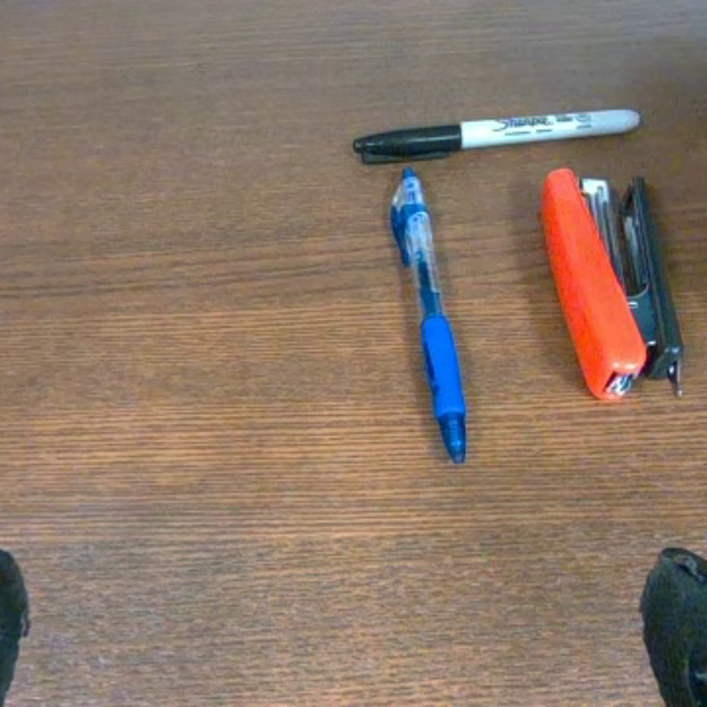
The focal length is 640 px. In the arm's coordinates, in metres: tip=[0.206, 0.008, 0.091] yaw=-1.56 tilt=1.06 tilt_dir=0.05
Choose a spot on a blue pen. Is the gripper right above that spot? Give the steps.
Blue pen: at (411, 222)
Where the gripper would land: (360, 682)
Gap right in the picture ≈ 0.024 m
Gap up in the picture ≈ 0.175 m
Picture right, in the arm's axes = (cos(yaw), sin(yaw)) = (cos(-1.56), sin(-1.56)) = (0.011, -1.000)
Picture up, in the arm's axes = (-sin(yaw), cos(yaw)) = (1.000, 0.011)
Move = gap right × picture right + gap up × picture up = 0.024 × (0.011, -1.000) + 0.175 × (1.000, 0.011) = (0.175, -0.022) m
Goal = tip + move = (0.206, 0.008) + (0.175, -0.022) = (0.381, -0.014) m
Length of the move = √(0.175² + (-0.022)²) = 0.176 m
Lined up (within 0.02 m)? 0.176 ≥ 0.02, so no
